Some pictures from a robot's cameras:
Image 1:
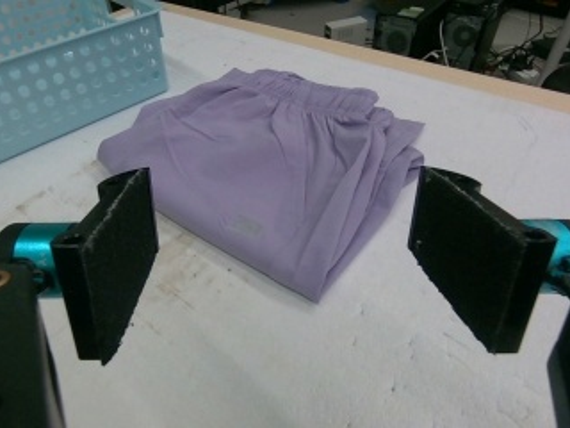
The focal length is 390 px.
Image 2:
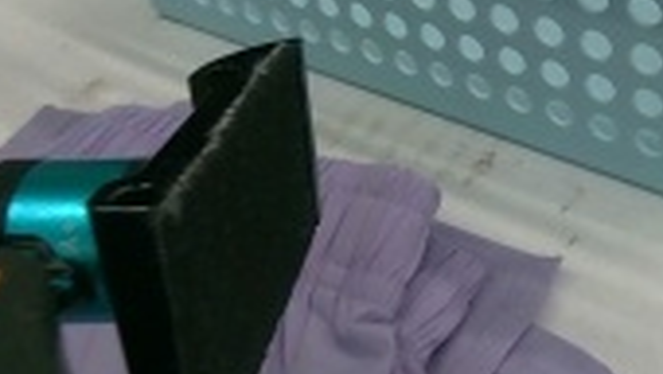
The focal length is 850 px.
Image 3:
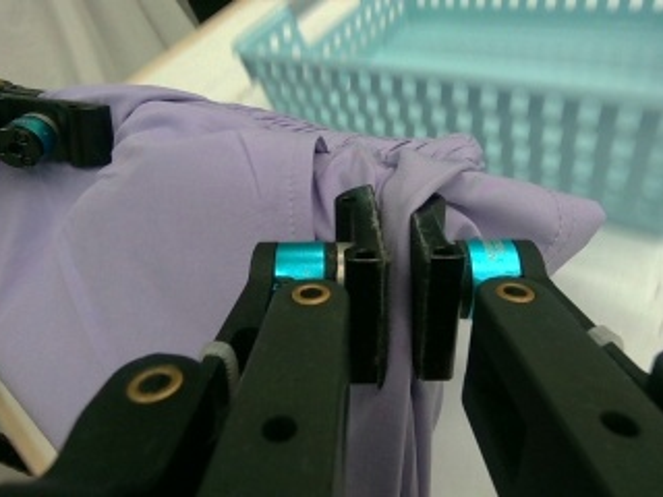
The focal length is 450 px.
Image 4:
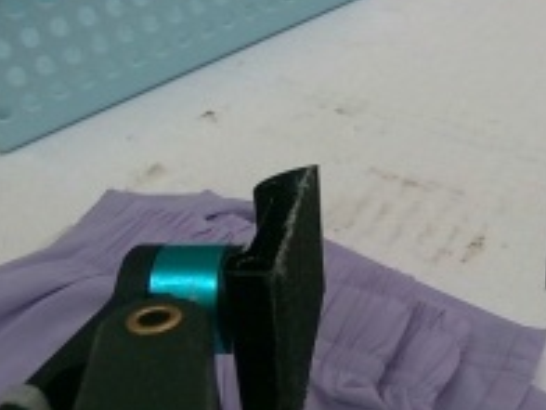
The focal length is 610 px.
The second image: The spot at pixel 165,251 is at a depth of 77 mm.
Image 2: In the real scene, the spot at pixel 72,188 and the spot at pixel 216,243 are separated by 15 mm, point to point.
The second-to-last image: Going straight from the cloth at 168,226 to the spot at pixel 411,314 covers 93 mm.
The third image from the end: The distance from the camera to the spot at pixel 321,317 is 220 mm.
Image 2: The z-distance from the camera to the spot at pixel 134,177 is 85 mm.
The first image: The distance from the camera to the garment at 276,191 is 281 mm.
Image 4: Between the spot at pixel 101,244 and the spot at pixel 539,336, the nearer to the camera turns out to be the spot at pixel 539,336.
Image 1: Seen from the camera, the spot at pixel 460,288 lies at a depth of 95 mm.
